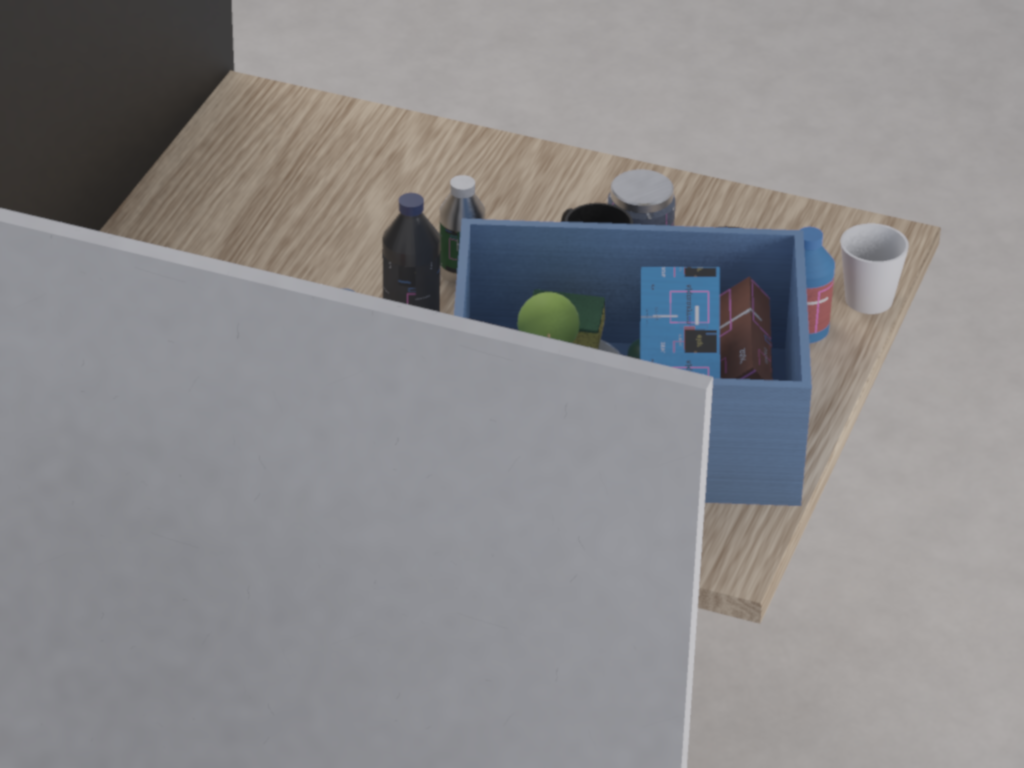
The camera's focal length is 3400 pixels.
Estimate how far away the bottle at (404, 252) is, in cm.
399.6
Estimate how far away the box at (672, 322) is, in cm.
383.6
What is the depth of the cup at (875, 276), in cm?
416.4
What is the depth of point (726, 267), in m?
4.007
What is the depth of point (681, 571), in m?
3.292
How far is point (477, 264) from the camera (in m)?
4.018
